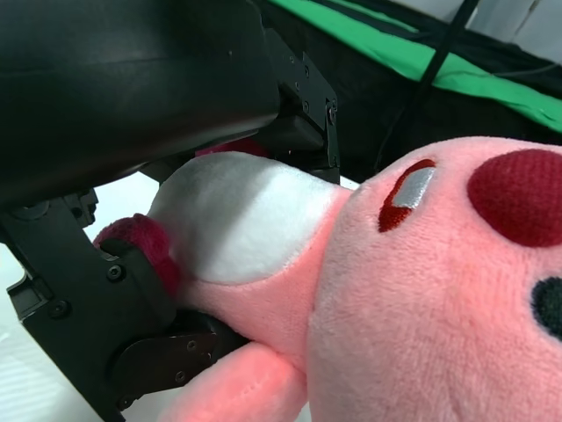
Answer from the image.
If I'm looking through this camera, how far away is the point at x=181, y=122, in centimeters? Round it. Looks like 7 cm.
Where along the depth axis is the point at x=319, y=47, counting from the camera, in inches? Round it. Looks like 28 in.
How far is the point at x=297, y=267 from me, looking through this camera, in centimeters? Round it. Its depth is about 9 cm.
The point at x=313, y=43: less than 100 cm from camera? Yep.
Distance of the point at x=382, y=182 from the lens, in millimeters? It's roughly 94 mm from the lens.
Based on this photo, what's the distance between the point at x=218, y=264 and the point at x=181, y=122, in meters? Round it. That's roughly 0.04 m.
